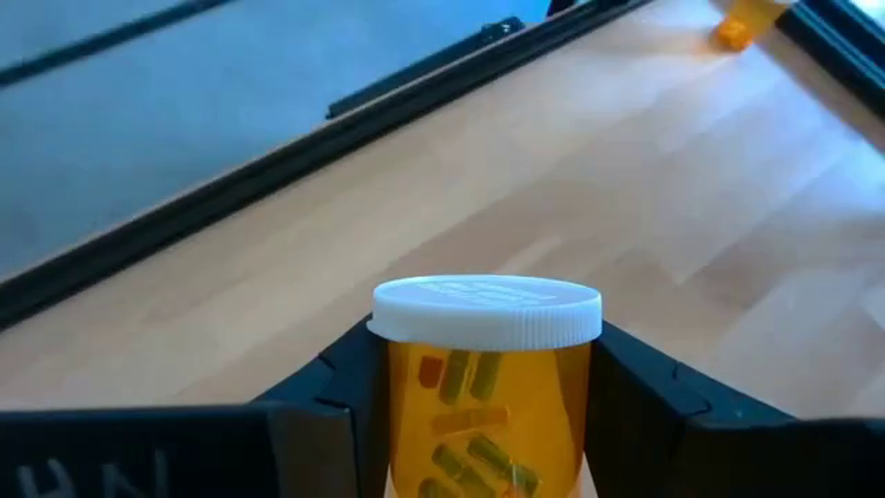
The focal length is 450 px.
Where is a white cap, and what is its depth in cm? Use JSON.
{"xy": [457, 311], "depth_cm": 7.9}
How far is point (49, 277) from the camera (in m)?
0.304
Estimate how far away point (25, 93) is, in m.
1.250
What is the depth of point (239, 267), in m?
0.345
